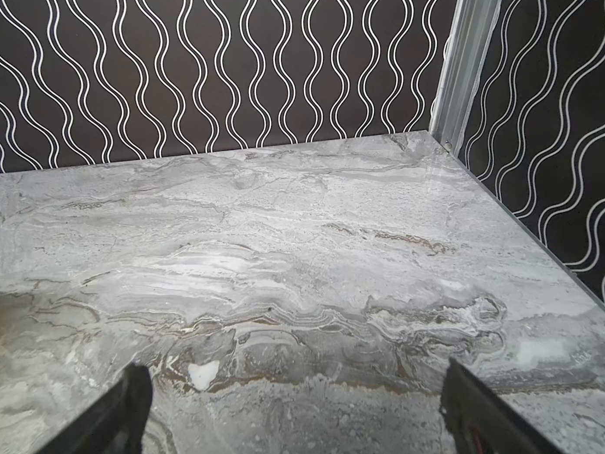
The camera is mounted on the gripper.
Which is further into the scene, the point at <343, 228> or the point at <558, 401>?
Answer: The point at <343, 228>
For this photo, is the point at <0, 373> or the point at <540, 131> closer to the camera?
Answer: The point at <0, 373>
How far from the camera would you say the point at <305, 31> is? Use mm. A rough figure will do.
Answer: 386 mm
